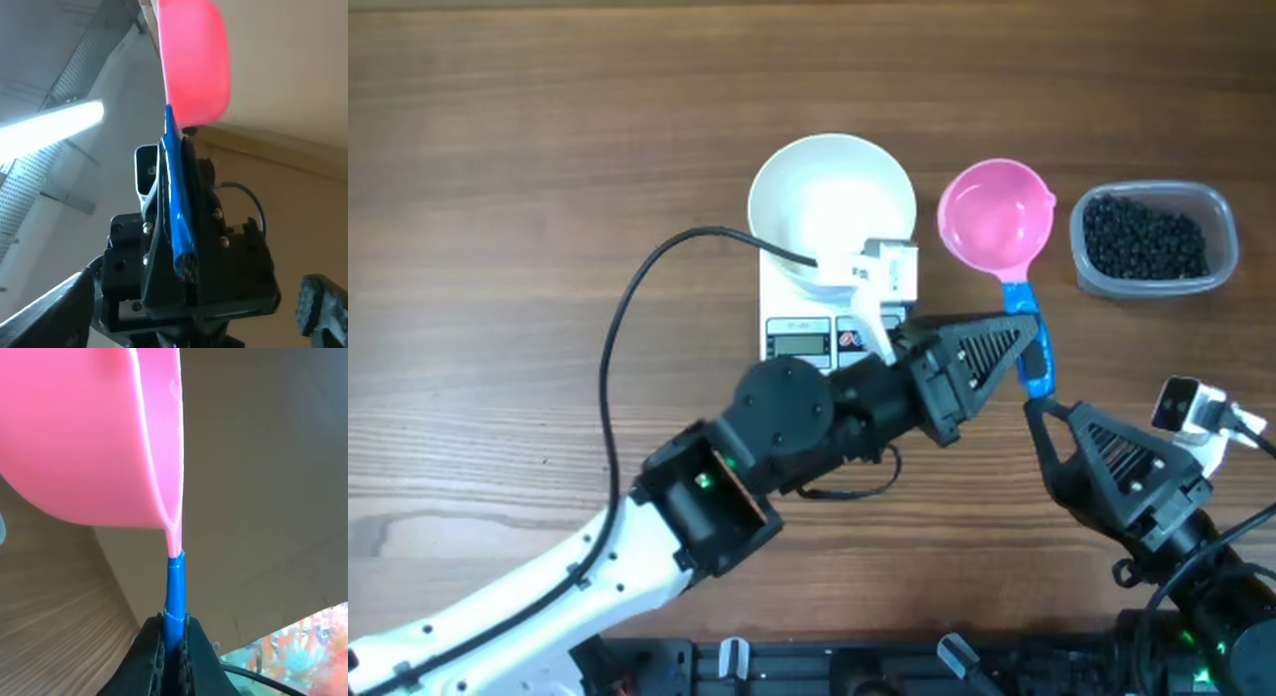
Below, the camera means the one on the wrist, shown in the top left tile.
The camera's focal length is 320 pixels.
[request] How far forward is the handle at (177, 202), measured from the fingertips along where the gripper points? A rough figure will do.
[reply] In the gripper's forward direction, the gap from the tips to the handle at (177, 202) measures 0.04 metres.
